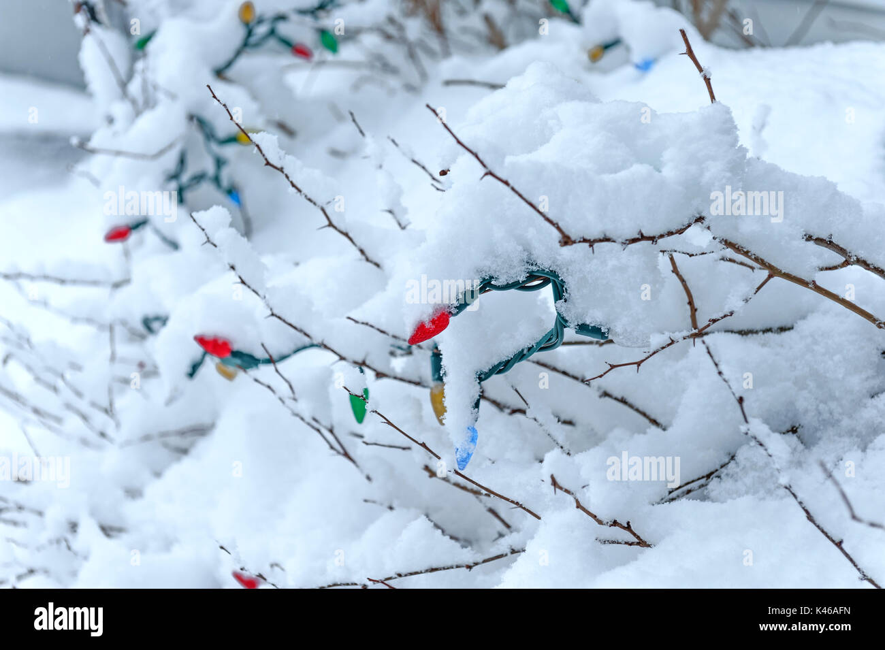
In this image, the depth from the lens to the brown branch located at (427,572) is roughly nineteen inches.
